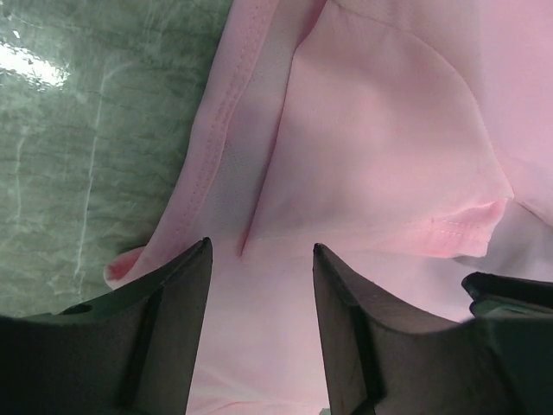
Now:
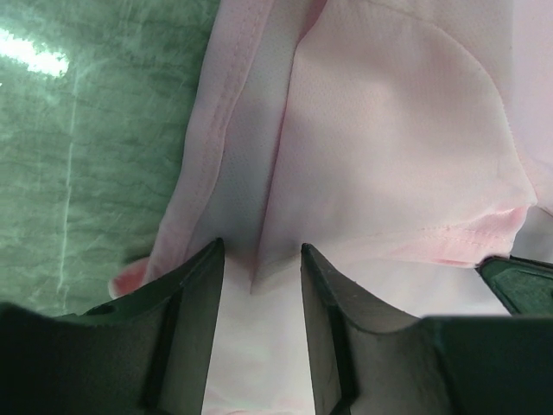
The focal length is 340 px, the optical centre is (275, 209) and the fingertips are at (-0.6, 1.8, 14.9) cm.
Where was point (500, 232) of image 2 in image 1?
[481, 223]
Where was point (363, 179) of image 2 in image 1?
[353, 173]
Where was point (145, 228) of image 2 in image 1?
[156, 217]
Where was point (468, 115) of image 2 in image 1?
[448, 116]
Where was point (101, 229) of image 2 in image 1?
[117, 217]
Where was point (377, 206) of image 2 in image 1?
[368, 199]
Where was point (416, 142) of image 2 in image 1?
[403, 140]
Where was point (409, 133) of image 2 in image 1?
[396, 132]
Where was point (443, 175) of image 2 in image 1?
[428, 172]
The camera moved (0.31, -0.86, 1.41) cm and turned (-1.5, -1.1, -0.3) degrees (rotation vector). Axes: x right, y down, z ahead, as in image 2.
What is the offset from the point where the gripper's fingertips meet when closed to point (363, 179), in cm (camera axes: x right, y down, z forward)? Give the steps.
Match in image 1: (353, 173)
Lens distortion: small
With the camera's turn undone = (353, 173) rotated by (1.5, 1.1, 0.3) degrees = (360, 164)
Disparity in y = 164 − 179 = -15 px
Pixels from centre = 164 − 209 = -45 px
Depth = (focal length × move down − pixels from centre × move ahead) ÷ disparity = (340 × (-0.86) − (-45) × 1.41) ÷ (-15) = (-292.4 − (-63.45)) ÷ (-15) = -228.95 ÷ (-15) = 15.3 cm
Right of the camera = (x − centre x) × depth ÷ focal length = (363 − 275) × 15.3 ÷ 340 = 4.0 cm
Down from the camera = (y − centre y) × depth ÷ focal length = (179 − 209) × 15.3 ÷ 340 = -1.4 cm
Offset = (right, down, depth) − fingertips = (4.0, -1.4, 15.3) − (-0.6, 1.8, 14.9) = (4.6, -3.2, 0.4) cm
Would the fingertips close on that exact spot? no
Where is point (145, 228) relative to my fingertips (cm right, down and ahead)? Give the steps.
Match in image 1: (156, 217)
Lens distortion: small
With the camera's turn undone = (156, 217) rotated by (1.5, 1.1, 0.3) degrees = (163, 207)
Disparity in y = 207 − 228 = -21 px
Pixels from centre = 207 − 209 = -2 px
Depth = (focal length × move down − pixels from centre × move ahead) ÷ disparity = (340 × (-0.86) − (-2) × 1.41) ÷ (-21) = (-292.4 − (-2.82)) ÷ (-21) = -289.58 ÷ (-21) = 13.8 cm
Right of the camera = (x − centre x) × depth ÷ focal length = (145 − 275) × 13.8 ÷ 340 = -5.3 cm
Down from the camera = (y − centre y) × depth ÷ focal length = (228 − 209) × 13.8 ÷ 340 = 0.8 cm
Offset = (right, down, depth) − fingertips = (-5.3, 0.8, 13.8) − (-0.6, 1.8, 14.9) = (-4.7, -1.0, -1.1) cm
Would the fingertips close on that exact spot? maybe
